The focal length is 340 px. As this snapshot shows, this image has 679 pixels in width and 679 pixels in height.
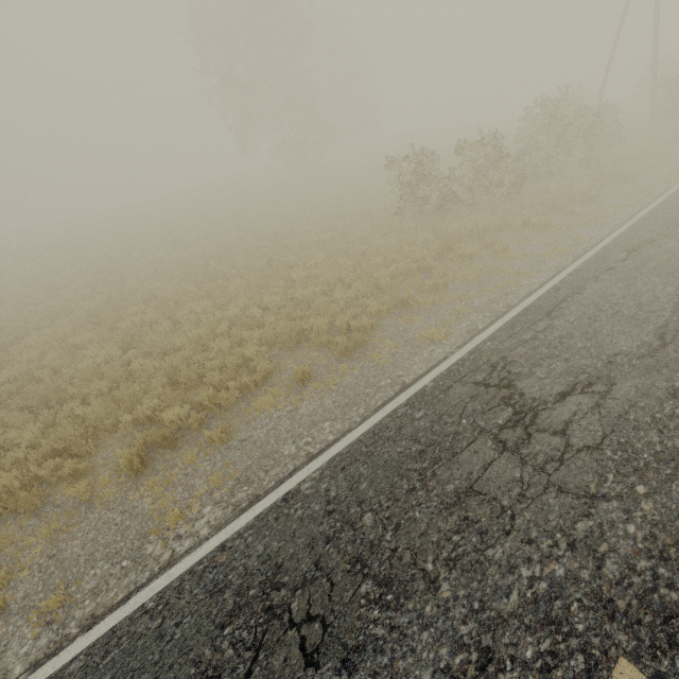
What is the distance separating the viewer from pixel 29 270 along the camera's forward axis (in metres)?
20.1

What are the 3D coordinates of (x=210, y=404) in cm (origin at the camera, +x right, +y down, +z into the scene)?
(-260, 132, 685)

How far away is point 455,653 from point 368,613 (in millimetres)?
837

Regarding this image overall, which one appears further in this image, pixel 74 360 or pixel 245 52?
pixel 245 52

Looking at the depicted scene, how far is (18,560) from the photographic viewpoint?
4914 millimetres

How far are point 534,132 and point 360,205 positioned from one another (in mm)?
8384

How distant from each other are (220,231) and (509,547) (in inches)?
774

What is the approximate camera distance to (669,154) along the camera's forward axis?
15.6 meters

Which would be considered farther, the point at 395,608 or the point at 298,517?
the point at 298,517

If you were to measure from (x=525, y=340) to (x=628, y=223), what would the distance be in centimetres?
699

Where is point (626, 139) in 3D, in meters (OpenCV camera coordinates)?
(16.05, -11.18, 18.98)

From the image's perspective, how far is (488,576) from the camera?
346 centimetres

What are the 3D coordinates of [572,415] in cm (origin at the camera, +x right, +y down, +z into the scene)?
(333, 108, 485)

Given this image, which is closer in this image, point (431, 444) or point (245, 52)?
point (431, 444)

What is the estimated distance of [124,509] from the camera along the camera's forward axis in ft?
17.5

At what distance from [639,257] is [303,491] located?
939 cm

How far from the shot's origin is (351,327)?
812cm

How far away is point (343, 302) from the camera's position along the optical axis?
31.4 ft

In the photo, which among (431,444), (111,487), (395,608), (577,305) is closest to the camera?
(395,608)

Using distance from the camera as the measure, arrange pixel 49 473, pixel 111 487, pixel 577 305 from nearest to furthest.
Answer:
pixel 111 487, pixel 49 473, pixel 577 305

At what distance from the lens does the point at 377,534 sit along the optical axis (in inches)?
159
